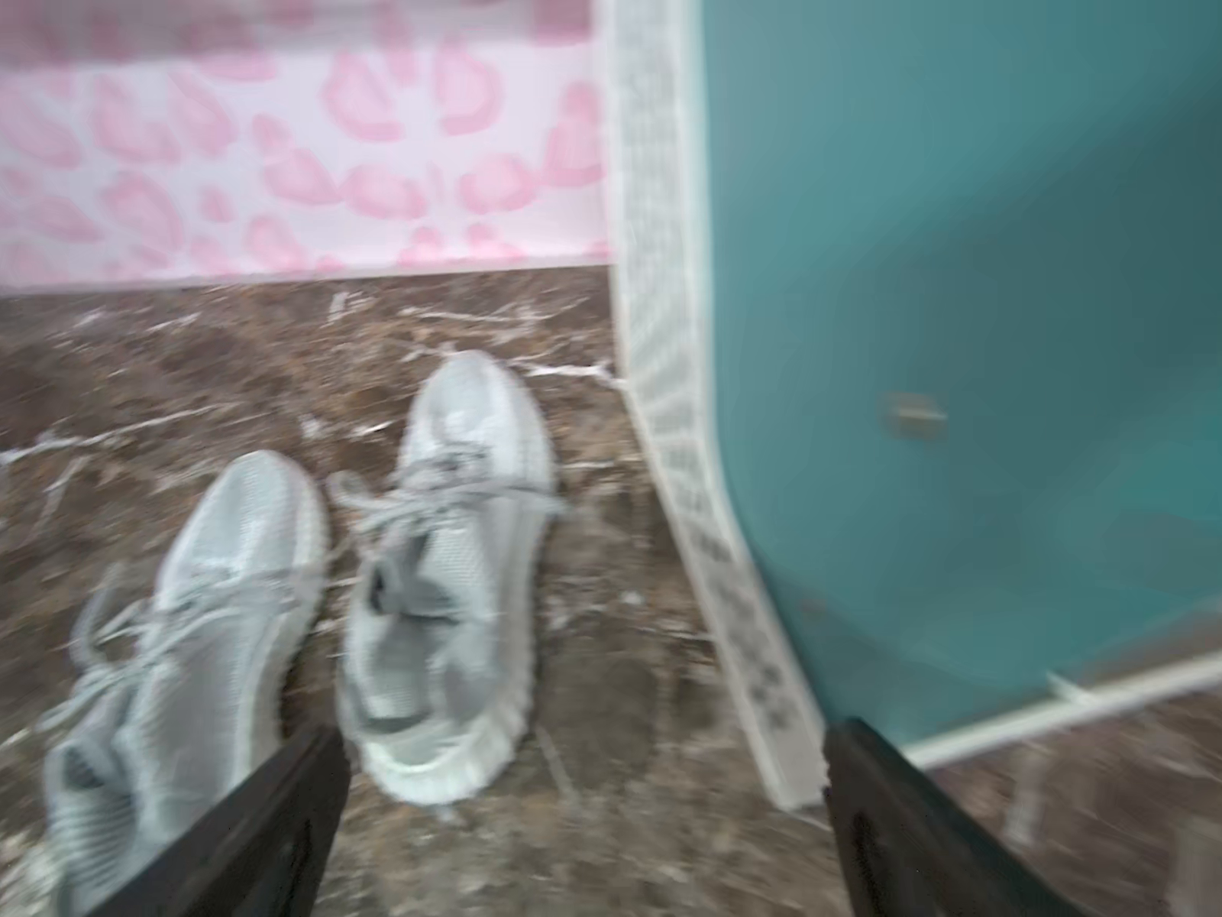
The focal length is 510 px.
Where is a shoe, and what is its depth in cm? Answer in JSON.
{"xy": [437, 641], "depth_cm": 23.6}
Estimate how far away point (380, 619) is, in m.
0.221
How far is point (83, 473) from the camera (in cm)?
39.7
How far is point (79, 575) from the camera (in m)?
0.345
